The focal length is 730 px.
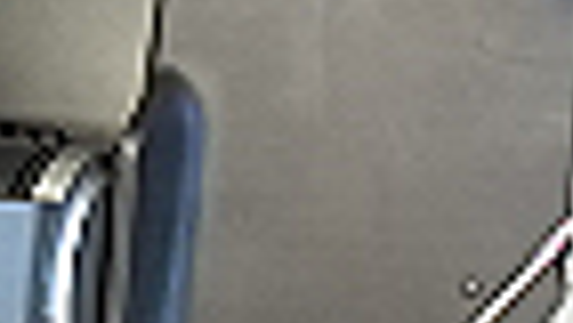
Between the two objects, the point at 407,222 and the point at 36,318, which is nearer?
the point at 36,318

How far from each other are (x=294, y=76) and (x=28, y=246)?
17.4 cm

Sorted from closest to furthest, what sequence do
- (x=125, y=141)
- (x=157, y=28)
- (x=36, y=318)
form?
(x=36, y=318), (x=125, y=141), (x=157, y=28)

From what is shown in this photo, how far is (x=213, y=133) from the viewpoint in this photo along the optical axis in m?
0.406

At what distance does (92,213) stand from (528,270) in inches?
8.43

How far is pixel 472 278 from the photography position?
38.7cm

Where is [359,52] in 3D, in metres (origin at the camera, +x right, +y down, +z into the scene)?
(0.037, -0.059, 0.406)

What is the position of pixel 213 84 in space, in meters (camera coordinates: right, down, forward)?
(-0.041, -0.043, 0.410)

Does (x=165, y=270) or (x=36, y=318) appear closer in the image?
(x=36, y=318)

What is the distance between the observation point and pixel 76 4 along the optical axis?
46.6 cm

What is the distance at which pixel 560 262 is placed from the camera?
1.284 ft

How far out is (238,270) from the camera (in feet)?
1.302

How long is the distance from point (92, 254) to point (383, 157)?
159 millimetres

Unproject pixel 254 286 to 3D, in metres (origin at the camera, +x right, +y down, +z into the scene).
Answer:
(-0.018, 0.067, 0.395)

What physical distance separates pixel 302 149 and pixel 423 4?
0.099 m

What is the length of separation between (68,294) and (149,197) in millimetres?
70

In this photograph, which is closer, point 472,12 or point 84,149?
point 84,149

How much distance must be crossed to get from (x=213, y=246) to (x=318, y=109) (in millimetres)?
94

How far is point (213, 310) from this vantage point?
39.5cm

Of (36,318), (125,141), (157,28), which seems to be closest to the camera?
(36,318)

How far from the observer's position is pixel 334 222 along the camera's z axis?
397mm

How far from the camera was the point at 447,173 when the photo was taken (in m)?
0.394

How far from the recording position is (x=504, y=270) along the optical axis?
0.385 meters
